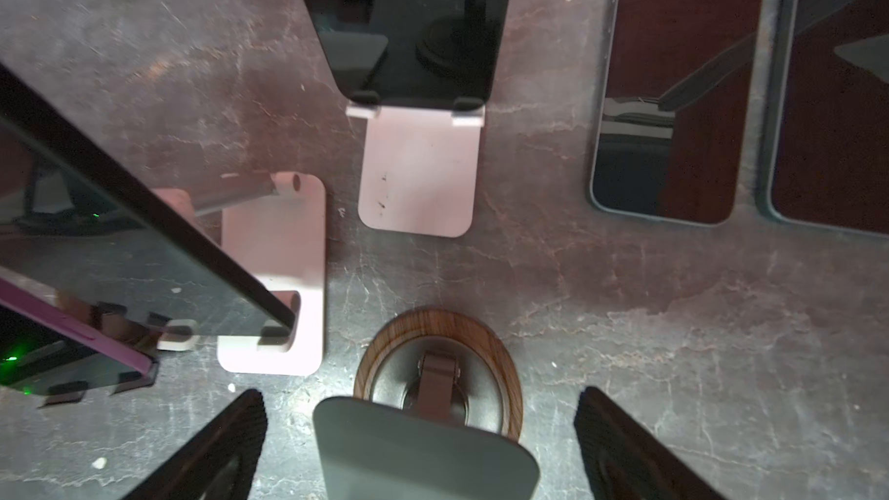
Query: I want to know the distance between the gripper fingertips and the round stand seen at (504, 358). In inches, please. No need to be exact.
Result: 4
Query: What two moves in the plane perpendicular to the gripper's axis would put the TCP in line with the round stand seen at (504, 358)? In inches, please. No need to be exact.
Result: right by 2 and down by 2
